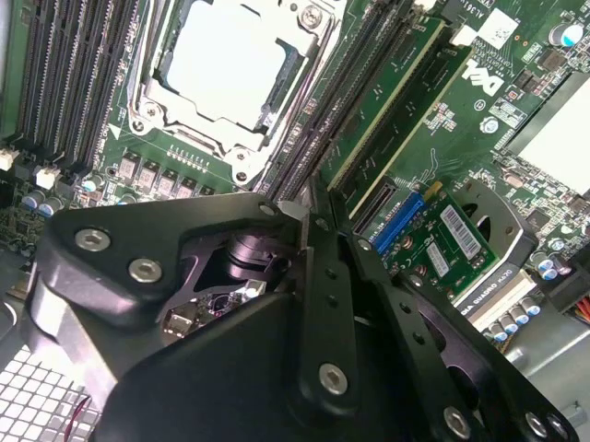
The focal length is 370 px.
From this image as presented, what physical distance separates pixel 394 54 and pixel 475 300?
107 mm

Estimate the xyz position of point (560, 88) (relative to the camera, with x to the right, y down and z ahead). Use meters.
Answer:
(0.120, -0.058, 0.162)

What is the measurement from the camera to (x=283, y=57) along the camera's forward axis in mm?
156

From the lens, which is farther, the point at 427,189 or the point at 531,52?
the point at 427,189

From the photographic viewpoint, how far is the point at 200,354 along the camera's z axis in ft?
0.214

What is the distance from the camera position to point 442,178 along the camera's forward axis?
0.189 metres

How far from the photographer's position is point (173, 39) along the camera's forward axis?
153mm

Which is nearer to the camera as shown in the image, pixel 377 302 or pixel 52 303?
pixel 52 303

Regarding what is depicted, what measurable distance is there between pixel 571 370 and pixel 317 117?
201mm

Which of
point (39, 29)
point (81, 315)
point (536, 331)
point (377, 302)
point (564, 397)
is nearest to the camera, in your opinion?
point (81, 315)

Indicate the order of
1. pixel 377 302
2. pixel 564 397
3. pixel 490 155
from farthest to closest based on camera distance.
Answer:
pixel 564 397 → pixel 490 155 → pixel 377 302

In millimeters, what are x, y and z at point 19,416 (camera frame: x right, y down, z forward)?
(-256, 186, 338)

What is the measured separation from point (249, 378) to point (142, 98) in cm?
14.7

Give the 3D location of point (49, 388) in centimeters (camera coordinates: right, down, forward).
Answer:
(-22.3, 15.5, 32.9)

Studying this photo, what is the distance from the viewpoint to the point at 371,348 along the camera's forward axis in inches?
3.43

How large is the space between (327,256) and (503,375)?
0.055 m

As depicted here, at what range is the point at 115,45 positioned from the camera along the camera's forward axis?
159 mm

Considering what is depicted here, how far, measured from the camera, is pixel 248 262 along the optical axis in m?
0.115

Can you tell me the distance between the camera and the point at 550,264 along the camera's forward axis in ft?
0.675

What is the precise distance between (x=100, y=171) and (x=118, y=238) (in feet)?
0.454

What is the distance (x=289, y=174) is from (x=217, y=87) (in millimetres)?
55

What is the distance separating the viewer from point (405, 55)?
0.480 feet

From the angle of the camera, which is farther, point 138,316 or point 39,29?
point 39,29
